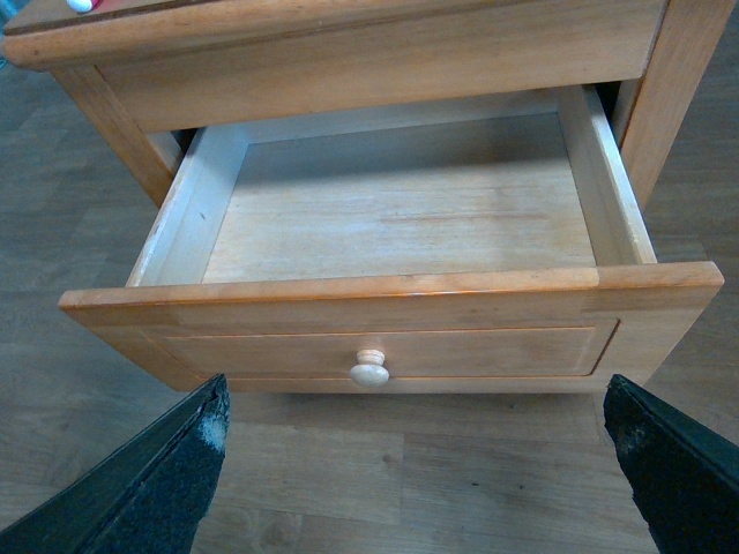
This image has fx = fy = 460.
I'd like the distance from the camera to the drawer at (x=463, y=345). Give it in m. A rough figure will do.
0.28
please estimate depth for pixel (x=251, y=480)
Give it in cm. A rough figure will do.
60
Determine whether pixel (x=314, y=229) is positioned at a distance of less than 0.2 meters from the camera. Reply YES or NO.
NO
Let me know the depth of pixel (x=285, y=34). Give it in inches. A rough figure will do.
11
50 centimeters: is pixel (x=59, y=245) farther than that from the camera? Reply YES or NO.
YES
